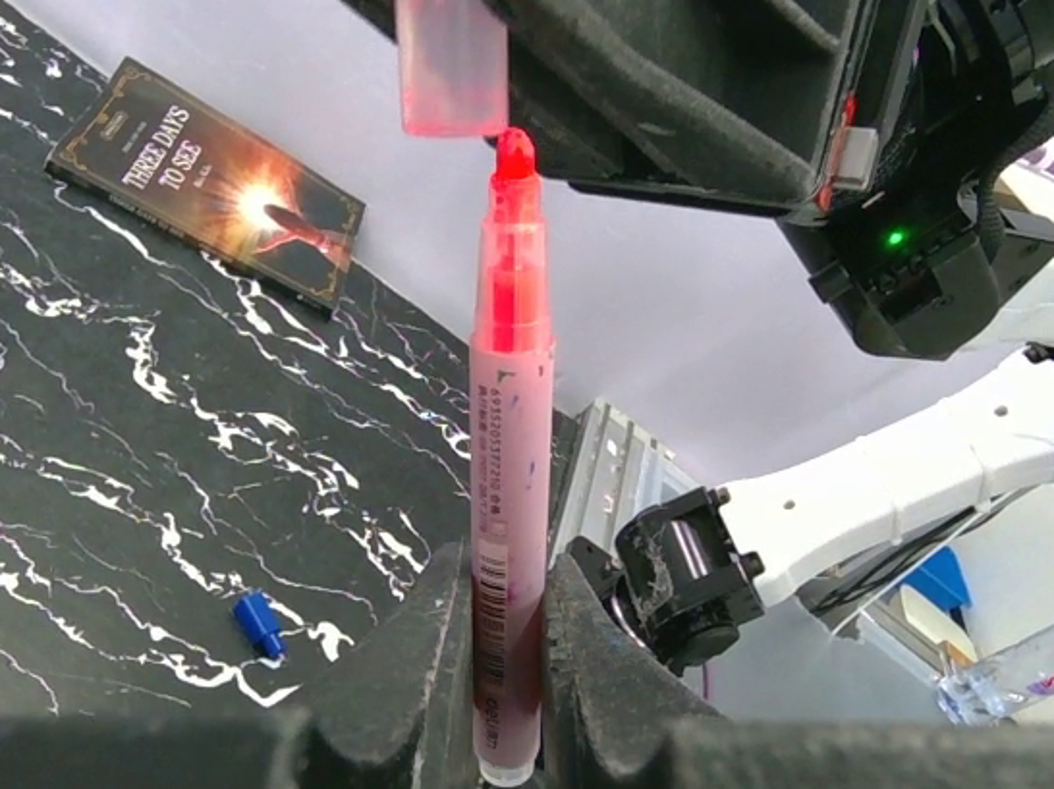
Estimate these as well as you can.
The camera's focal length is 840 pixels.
the pink-red pen, width
(Unit: millimeters)

~11 mm

How long does the pink-red pen measure from end to end? (Unit: millimeters)

~93 mm

camera to the pink-red pen distance pls
(Unit: millimeters)

~105 mm

